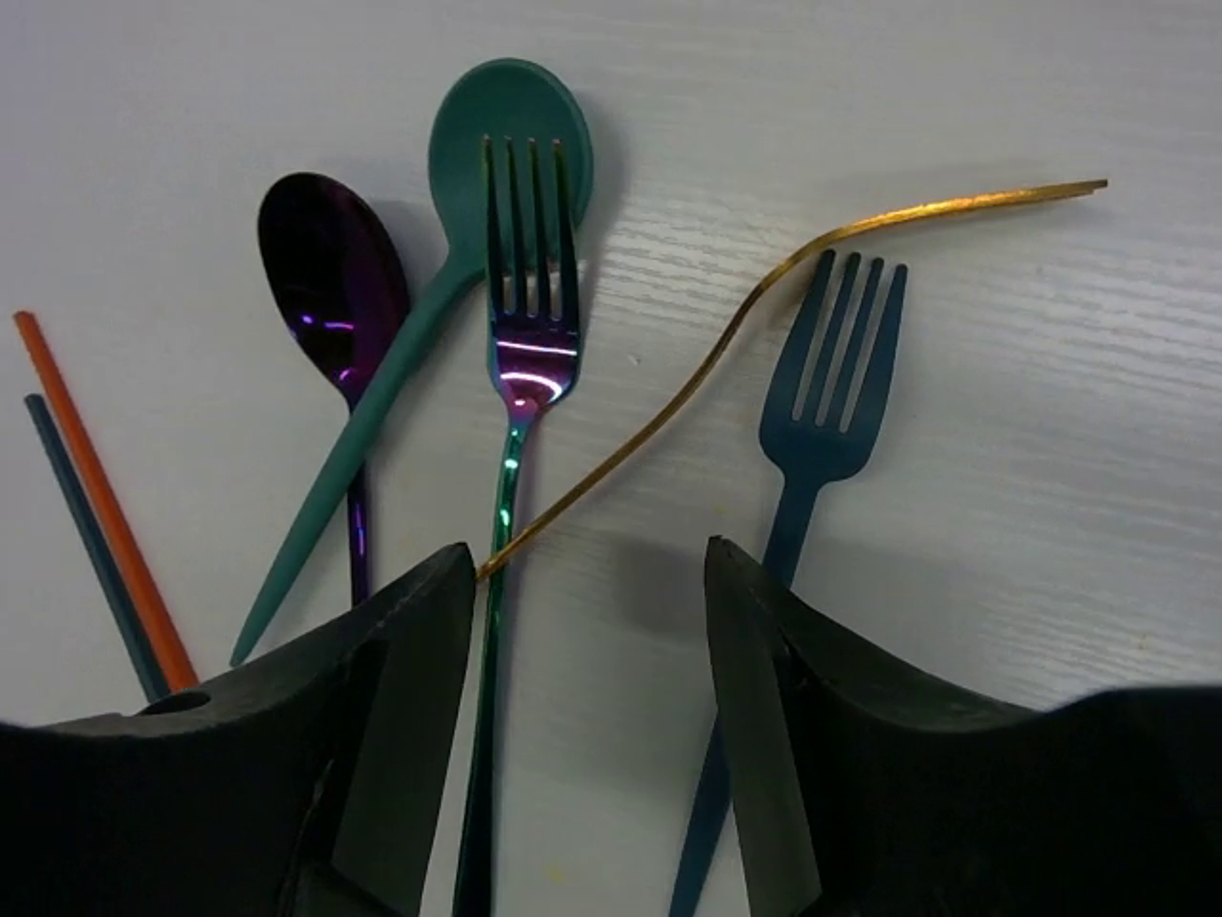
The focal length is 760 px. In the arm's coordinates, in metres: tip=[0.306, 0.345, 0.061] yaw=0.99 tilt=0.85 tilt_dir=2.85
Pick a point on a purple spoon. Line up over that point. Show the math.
Purple spoon: at (333, 266)
Spot straight below the gripper: (640, 532)
Gap right in the picture ≈ -0.067 m
Gap up in the picture ≈ 0.065 m
Picture right, in the arm's axes = (cos(yaw), sin(yaw)) = (cos(0.99), sin(0.99)) = (0.549, 0.836)
Picture up, in the arm's axes = (-sin(yaw), cos(yaw)) = (-0.836, 0.549)
Move = gap right × picture right + gap up × picture up = -0.067 × (0.549, 0.836) + 0.065 × (-0.836, 0.549) = (-0.091, -0.020) m
New position = tip + move = (0.306, 0.345) + (-0.091, -0.020) = (0.215, 0.325) m
Distance to move = √((-0.091)² + (-0.020)²) = 0.093 m
Lined up already (within 0.02 m)? 0.093 ≥ 0.02, so no
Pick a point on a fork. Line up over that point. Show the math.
Fork: at (821, 425)
Spot straight below the gripper: (640, 532)
Gap right in the picture ≈ 0.043 m
Gap up in the picture ≈ 0.026 m
Picture right, in the arm's axes = (cos(yaw), sin(yaw)) = (cos(0.99), sin(0.99)) = (0.549, 0.836)
Picture up, in the arm's axes = (-sin(yaw), cos(yaw)) = (-0.836, 0.549)
Move = gap right × picture right + gap up × picture up = 0.043 × (0.549, 0.836) + 0.026 × (-0.836, 0.549) = (0.002, 0.050) m
New position = tip + move = (0.306, 0.345) + (0.002, 0.050) = (0.308, 0.395) m
Distance to move = √(0.002² + 0.050²) = 0.050 m
Lined up already (within 0.02 m)? 0.050 ≥ 0.02, so no
